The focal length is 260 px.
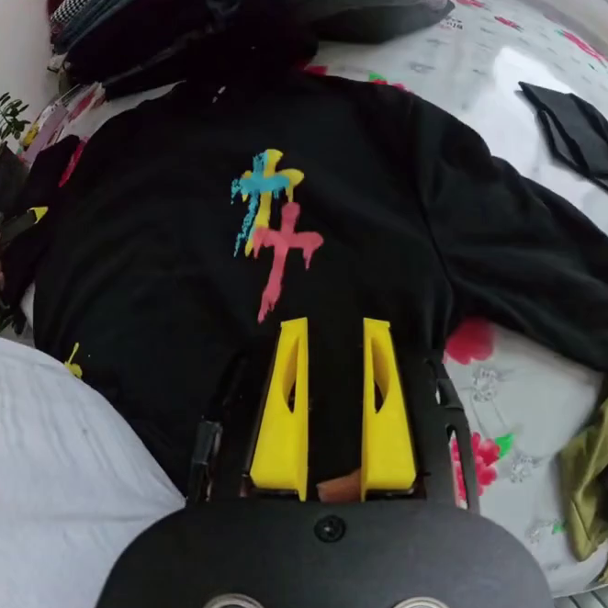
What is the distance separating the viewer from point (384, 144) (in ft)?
0.78

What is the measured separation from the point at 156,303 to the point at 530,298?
0.38m

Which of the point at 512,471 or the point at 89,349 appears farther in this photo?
the point at 89,349

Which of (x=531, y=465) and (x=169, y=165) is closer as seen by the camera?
(x=531, y=465)

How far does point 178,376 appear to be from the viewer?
23.8cm

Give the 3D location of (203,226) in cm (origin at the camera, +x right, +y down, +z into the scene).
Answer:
(-10.9, -8.5, 26.4)

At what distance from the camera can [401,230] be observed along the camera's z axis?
0.22 meters

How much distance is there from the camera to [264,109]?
276mm

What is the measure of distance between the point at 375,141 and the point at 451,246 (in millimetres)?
142

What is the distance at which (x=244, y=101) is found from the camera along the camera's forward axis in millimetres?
287

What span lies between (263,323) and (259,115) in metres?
0.26

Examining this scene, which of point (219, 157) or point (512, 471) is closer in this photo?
point (512, 471)

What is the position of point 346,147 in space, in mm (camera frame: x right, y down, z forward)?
(43, -170, 250)

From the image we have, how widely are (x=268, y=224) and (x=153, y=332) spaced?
167 mm

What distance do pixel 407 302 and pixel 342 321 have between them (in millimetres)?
58

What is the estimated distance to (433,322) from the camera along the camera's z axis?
0.625 feet

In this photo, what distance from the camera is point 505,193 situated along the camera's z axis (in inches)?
8.14

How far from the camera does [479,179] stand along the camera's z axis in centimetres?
21.6

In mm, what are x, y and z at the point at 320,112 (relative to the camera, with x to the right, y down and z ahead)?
(16, -232, 266)

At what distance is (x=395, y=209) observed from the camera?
0.22 metres

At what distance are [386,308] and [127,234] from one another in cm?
31.9
